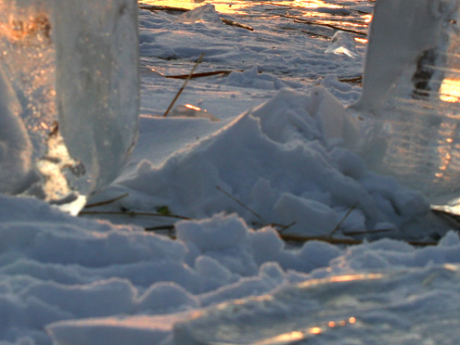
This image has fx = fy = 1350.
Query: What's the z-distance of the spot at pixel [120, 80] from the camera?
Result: 1.91 meters
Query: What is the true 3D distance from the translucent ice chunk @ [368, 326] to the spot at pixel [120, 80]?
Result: 0.69 meters
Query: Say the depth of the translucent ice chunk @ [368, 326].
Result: 1.36 meters
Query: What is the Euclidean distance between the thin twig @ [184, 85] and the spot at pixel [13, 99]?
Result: 0.67 meters
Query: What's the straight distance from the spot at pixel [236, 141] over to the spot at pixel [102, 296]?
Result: 0.49 meters
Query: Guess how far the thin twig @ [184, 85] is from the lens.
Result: 2.46 meters
